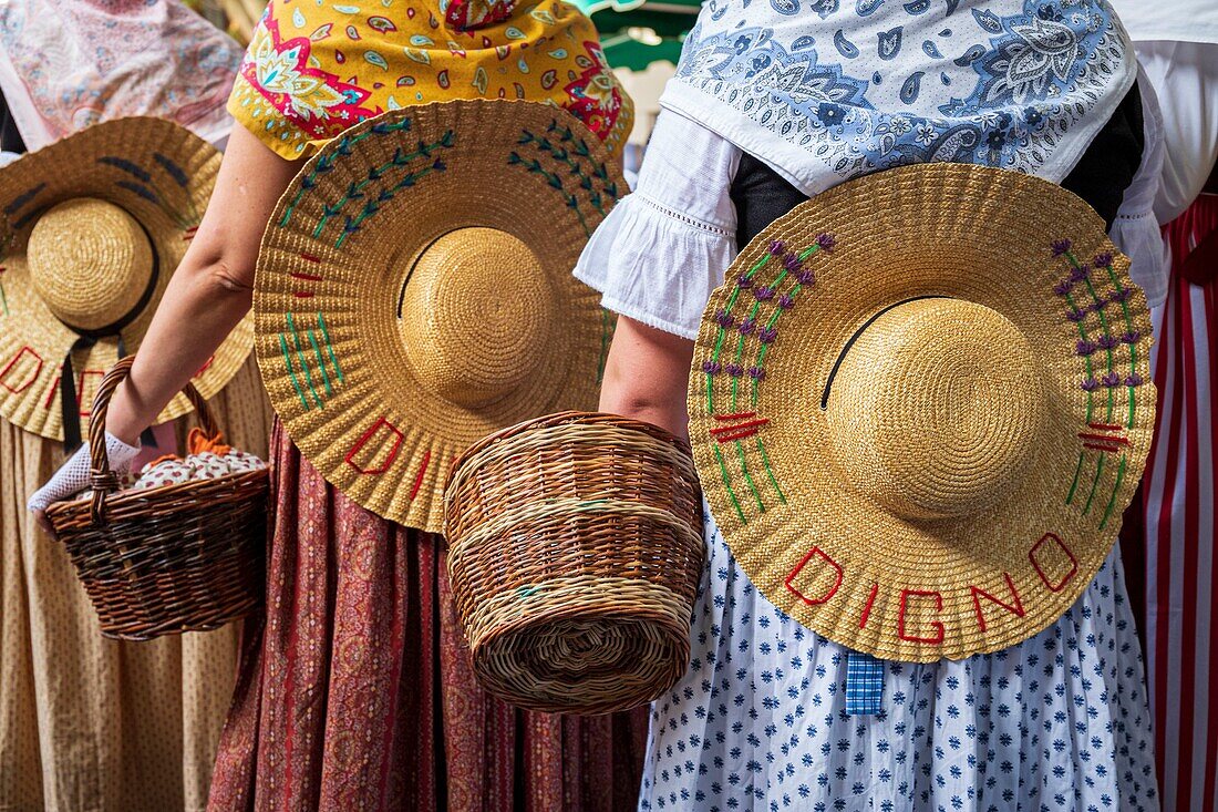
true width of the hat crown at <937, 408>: 0.2 meters
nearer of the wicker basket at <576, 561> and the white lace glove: the wicker basket
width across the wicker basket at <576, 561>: 0.2 meters
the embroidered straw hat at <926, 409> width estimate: 0.4 meters
